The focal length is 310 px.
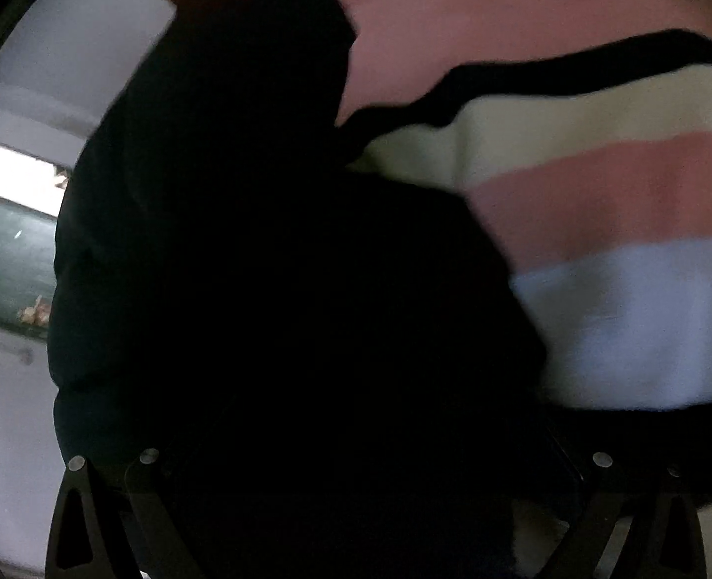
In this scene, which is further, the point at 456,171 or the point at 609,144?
the point at 456,171

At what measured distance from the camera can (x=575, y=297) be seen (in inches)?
2.93

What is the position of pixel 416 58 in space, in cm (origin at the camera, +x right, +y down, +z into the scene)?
(3.7, -15.7, 16.1)

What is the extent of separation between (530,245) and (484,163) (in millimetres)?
40

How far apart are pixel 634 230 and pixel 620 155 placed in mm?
31

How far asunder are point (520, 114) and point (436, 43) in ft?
0.369

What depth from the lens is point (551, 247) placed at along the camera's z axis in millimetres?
82

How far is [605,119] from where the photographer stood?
7.3 centimetres

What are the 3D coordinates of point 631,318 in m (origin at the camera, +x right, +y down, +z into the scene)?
(0.075, 0.007, 0.059)

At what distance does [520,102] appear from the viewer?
0.100 metres

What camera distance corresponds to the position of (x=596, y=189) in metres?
0.073

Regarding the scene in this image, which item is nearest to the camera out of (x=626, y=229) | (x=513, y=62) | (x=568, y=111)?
(x=626, y=229)

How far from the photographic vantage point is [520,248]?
0.091 m

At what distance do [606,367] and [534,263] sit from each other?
0.134ft

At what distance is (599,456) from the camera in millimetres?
56

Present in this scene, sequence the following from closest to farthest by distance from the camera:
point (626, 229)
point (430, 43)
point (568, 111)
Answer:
point (626, 229) < point (568, 111) < point (430, 43)

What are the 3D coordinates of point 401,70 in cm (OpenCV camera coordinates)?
(2.7, -14.7, 16.6)

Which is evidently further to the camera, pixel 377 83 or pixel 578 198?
pixel 377 83

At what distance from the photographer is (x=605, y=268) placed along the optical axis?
0.067 meters

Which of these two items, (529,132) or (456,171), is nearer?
(529,132)

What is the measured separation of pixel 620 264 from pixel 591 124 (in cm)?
5.9

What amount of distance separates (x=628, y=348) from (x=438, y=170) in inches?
4.00

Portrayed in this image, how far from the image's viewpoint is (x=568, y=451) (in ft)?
0.204
